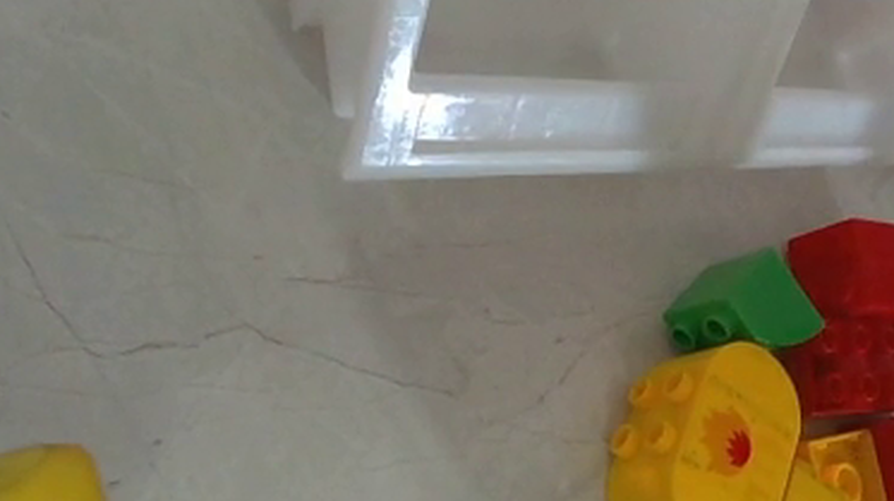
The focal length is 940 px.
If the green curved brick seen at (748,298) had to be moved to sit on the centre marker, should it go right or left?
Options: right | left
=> left
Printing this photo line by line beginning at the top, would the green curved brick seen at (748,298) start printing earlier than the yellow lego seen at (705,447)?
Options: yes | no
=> yes
